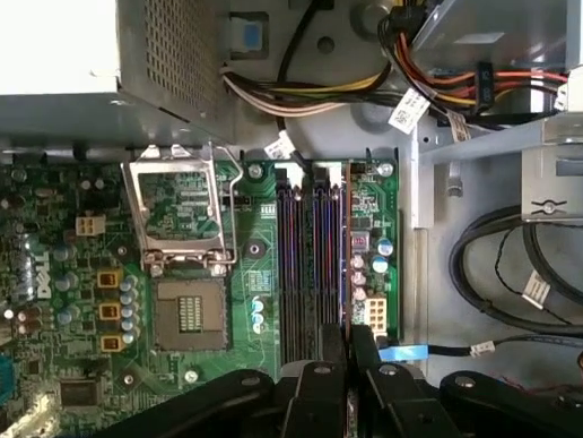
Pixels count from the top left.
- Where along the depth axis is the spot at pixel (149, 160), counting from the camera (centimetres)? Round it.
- 22 centimetres.
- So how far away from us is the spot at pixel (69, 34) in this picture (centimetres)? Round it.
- 11 centimetres from the camera.
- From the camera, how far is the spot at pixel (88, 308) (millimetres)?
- It's about 259 millimetres away.
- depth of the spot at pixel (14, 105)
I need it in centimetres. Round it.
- The depth is 12 centimetres.
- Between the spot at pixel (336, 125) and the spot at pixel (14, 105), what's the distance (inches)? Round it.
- Best guess: 7 inches.
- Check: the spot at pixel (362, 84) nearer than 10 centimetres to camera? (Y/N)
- N
